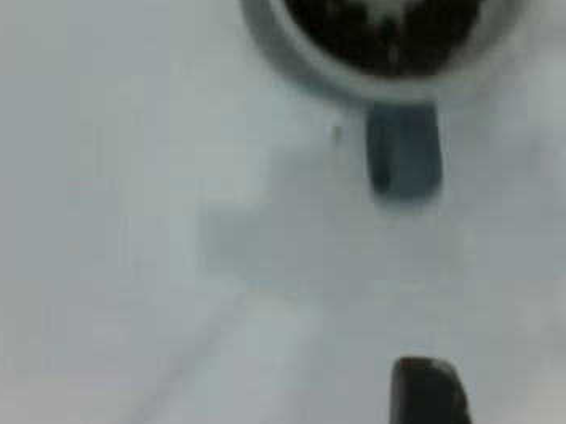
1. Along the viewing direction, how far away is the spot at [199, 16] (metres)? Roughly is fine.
Approximately 0.34m
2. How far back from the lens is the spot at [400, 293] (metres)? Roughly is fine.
Approximately 0.37m
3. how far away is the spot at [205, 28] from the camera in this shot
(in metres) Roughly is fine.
Approximately 0.34m
